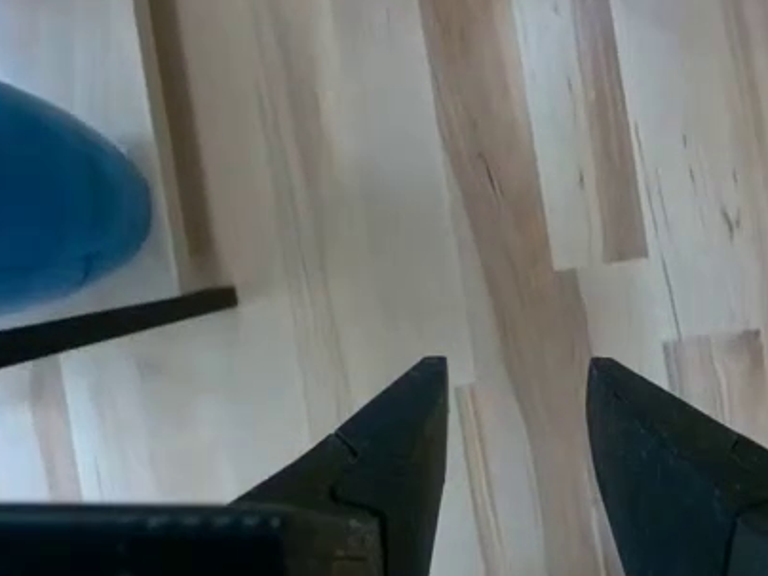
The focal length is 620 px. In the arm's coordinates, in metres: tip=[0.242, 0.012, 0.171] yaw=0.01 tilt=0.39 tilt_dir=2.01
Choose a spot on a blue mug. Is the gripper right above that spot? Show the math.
Blue mug: pixel (2, 198)
Spot straight below the gripper: (559, 321)
Gap right in the image ≈ -0.159 m
Gap up in the image ≈ 0.044 m
Image right, in the arm's axes = (cos(yaw), sin(yaw)) = (cos(0.01), sin(0.01)) = (1.000, 0.010)
Image up, in the arm's axes = (-sin(yaw), cos(yaw)) = (-0.010, 1.000)
Move = gap right * image right + gap up * image up = -0.159 * (1.000, 0.010) + 0.044 * (-0.010, 1.000) = (-0.159, 0.042) m
New position = tip + move = (0.242, 0.012) + (-0.159, 0.042) = (0.083, 0.054) m
Distance to move = sqrt((-0.159)^2 + 0.042^2) = 0.164 m
Lined up (within 0.02 m)? 0.164 >= 0.02, so no
